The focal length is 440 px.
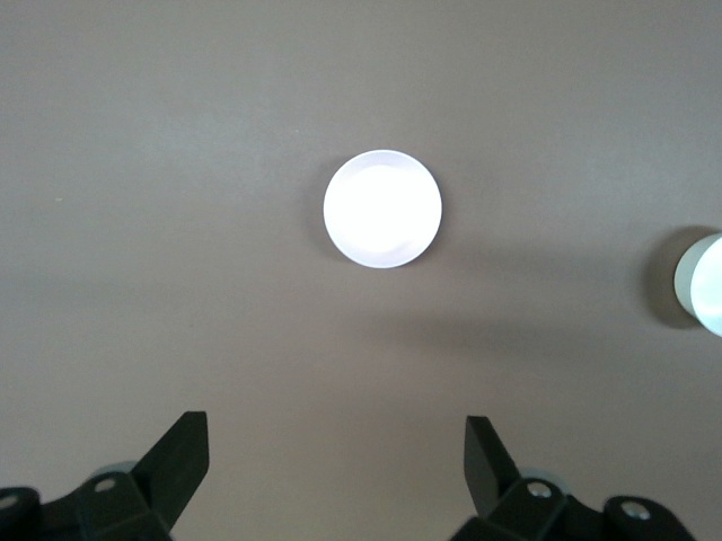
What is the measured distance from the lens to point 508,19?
45.4 centimetres

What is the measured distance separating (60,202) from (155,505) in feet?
1.666

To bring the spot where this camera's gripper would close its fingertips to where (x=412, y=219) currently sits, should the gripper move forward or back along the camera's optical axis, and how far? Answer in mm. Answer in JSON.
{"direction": "forward", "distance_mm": 322}

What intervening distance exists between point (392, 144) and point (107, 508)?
1.437 feet

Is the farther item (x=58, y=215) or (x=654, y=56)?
(x=58, y=215)

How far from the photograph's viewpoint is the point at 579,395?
0.514 meters

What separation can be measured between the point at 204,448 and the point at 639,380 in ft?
1.717

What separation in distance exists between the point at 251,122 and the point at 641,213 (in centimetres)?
44.3

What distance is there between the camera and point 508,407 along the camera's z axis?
520mm

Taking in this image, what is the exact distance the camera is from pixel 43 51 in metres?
0.476

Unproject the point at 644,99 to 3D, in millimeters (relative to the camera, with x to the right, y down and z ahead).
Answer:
(298, -187, 461)

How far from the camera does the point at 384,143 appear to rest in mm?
480

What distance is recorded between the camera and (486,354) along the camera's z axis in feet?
1.677

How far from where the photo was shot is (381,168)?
0.474 m

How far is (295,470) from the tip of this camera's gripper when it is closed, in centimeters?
42.8

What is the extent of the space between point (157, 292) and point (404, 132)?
13.40 inches

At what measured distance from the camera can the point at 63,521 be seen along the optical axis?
100mm

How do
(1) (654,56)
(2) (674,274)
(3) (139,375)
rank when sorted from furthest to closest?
(3) (139,375) → (2) (674,274) → (1) (654,56)

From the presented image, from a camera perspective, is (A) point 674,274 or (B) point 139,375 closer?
(A) point 674,274

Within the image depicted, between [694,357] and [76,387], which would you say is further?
[76,387]

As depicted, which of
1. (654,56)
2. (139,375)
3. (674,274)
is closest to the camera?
(654,56)

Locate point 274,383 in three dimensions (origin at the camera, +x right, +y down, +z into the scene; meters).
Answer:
(-0.108, 0.131, 0.527)

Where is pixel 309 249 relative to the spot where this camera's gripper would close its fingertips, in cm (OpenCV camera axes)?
(-5.2, -9.2, 33.7)

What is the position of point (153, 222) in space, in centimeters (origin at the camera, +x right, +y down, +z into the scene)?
(-24.3, -6.1, 50.2)

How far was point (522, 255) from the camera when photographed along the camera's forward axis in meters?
0.492

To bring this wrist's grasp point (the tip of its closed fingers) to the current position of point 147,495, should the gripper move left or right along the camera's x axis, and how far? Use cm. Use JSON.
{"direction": "left", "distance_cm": 4.7}

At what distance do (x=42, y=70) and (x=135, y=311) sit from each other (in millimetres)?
285
